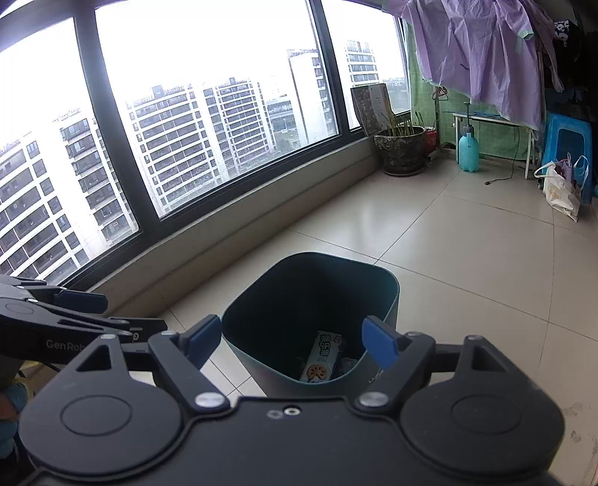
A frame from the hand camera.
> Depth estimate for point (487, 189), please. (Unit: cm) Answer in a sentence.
The range from the camera to point (487, 189) is 112.6 centimetres.
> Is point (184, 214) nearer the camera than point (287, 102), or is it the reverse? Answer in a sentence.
Comparing point (184, 214) with point (287, 102), the nearer to the camera is point (184, 214).
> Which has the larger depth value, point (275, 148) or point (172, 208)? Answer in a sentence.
Ranking point (275, 148) and point (172, 208) by depth, the farther comes out as point (275, 148).
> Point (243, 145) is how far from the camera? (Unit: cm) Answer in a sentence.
Along the camera's viewing axis, point (243, 145) is 106.7 centimetres out.
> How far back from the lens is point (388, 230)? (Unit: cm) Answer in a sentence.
Relative to the camera, point (388, 230) sits at a depth of 102.2 centimetres.
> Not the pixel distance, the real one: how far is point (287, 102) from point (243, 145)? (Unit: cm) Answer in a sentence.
The straight-line distance between point (287, 102) and point (243, 145) is 31.3 centimetres.
